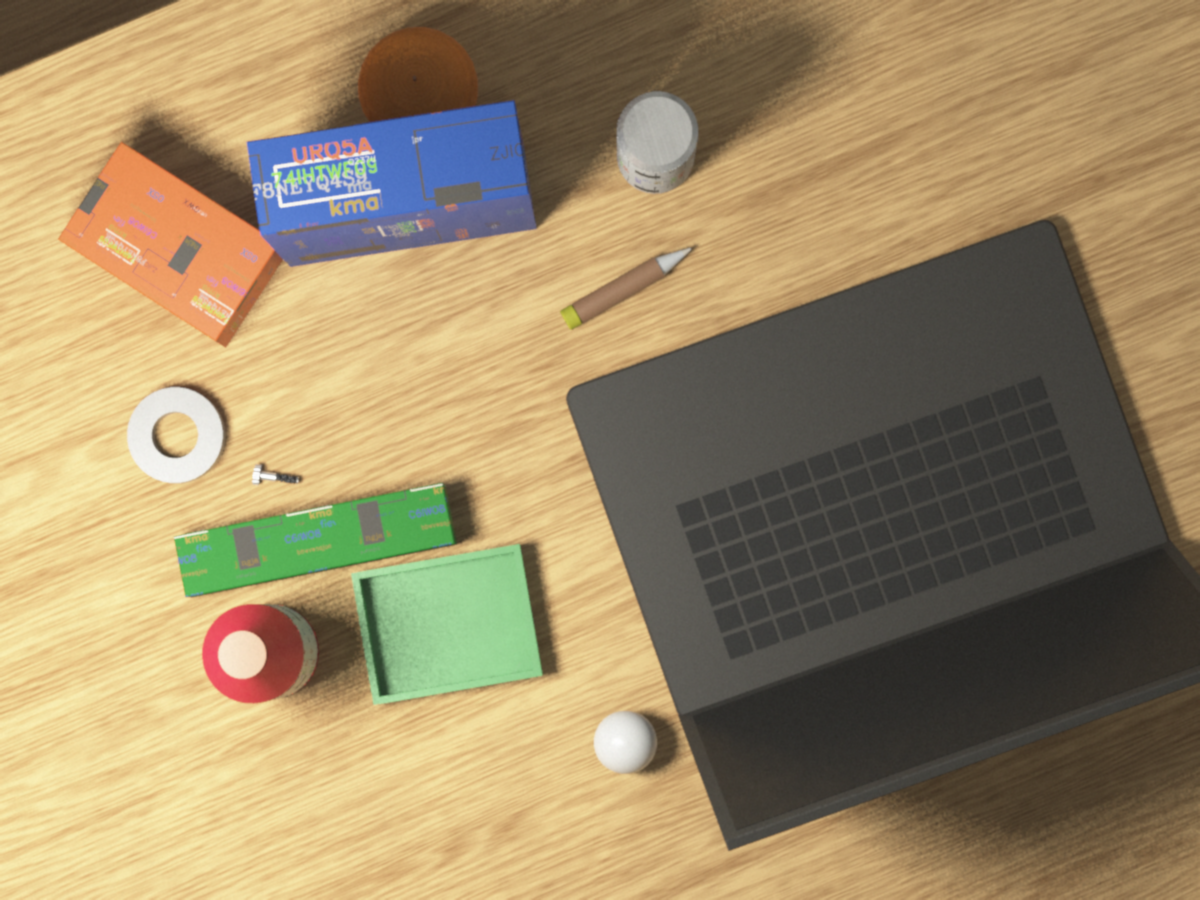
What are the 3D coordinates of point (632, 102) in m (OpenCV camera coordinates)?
(0.021, -0.227, 2.453)

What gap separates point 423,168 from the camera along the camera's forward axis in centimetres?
236.5

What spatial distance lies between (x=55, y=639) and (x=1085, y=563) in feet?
2.310

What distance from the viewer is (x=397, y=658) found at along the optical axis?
256.6 centimetres

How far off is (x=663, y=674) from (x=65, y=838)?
423mm

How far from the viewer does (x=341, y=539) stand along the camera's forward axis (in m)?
2.533

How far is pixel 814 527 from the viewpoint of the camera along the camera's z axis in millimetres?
2559

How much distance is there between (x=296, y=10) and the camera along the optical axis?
258.9 centimetres

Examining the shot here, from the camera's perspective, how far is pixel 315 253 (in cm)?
251.8

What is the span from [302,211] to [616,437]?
1.031ft

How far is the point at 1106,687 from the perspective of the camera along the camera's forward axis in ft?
7.784

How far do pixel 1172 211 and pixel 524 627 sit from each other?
0.528m

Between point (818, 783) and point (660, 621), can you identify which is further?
point (660, 621)

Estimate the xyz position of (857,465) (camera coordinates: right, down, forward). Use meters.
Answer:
(0.175, 0.011, 2.560)

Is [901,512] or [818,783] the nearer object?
[818,783]

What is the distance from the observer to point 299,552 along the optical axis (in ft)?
8.310

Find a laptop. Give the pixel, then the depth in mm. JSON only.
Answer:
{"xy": [890, 533], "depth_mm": 2559}

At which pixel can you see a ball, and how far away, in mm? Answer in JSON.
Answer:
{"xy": [625, 742], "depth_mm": 2523}
